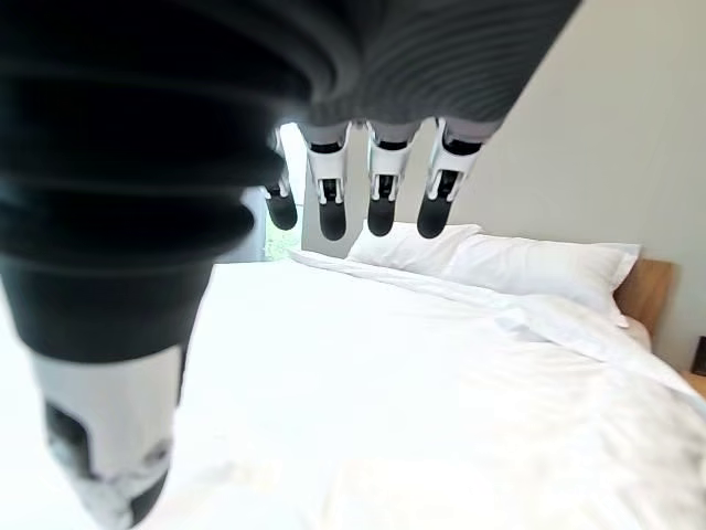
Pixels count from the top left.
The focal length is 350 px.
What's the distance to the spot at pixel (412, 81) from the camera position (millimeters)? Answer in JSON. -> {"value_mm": 72}
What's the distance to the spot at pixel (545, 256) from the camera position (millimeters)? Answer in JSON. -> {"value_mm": 877}
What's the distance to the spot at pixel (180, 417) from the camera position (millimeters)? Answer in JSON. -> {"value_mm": 350}
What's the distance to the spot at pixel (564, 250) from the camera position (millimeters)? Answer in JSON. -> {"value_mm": 877}
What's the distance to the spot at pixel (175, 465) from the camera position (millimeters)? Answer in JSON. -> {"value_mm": 285}
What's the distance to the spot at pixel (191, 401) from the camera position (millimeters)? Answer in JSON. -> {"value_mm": 379}
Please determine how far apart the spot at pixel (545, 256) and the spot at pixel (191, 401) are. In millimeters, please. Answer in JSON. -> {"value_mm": 866}
